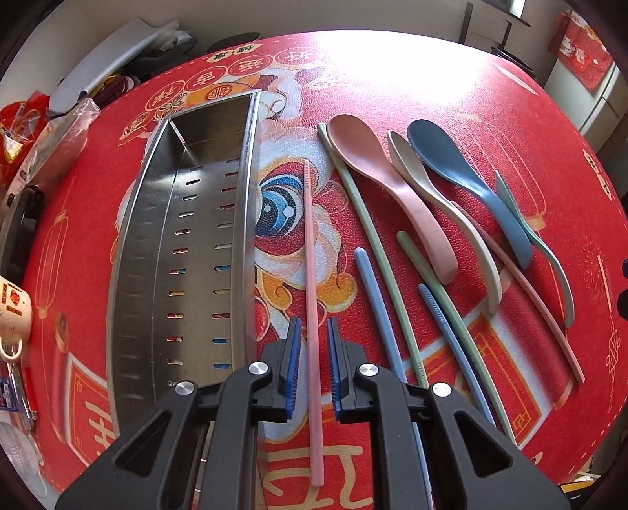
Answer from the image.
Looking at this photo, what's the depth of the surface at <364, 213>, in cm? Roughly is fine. Close to 15 cm.
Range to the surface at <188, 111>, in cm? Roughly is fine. 16 cm or so.
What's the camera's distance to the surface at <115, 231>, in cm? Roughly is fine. 17 cm, roughly.
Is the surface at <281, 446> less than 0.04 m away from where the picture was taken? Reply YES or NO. NO
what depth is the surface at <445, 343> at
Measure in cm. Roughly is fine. It's roughly 13 cm from the lens.
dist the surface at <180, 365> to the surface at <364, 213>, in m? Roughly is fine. 0.16 m
